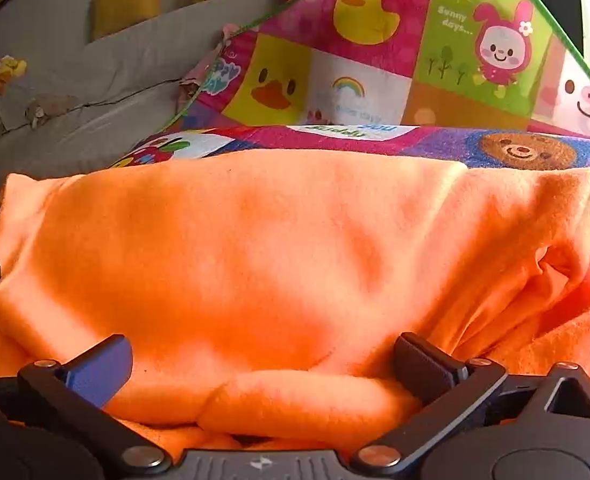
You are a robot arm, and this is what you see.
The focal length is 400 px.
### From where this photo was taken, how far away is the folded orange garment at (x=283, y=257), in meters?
Around 0.134 meters

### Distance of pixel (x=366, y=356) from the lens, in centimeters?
Around 12.2 centimeters

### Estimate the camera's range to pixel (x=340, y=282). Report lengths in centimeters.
Around 13.0 centimeters

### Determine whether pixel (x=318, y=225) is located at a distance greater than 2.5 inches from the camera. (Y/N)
Y

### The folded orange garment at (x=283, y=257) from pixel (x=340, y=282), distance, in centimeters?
Around 2.1 centimeters

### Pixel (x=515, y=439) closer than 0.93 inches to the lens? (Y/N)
N

